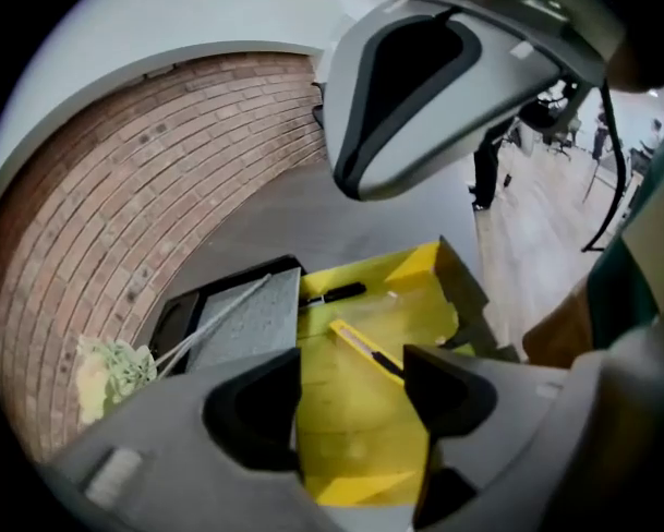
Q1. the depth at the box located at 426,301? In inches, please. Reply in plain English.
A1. The box located at 426,301 lies at roughly 6.3 in from the camera.

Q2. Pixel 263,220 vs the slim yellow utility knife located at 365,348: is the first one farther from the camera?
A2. yes

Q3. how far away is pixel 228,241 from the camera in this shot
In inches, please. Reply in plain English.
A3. The camera depth at pixel 228,241 is 18.2 in.

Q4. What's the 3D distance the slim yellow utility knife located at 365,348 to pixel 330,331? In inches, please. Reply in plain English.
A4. The direct distance between the slim yellow utility knife located at 365,348 and pixel 330,331 works out to 1.7 in.

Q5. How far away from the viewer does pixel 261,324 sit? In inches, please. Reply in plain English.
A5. The image puts pixel 261,324 at a depth of 5.5 in.

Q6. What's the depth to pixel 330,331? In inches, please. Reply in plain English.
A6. The z-distance from the camera to pixel 330,331 is 6.8 in.

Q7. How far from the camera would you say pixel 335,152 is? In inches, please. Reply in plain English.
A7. Looking through the camera, pixel 335,152 is about 2.5 in away.

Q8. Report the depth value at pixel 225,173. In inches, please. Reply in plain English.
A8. Measured from the camera, pixel 225,173 is 23.1 in away.

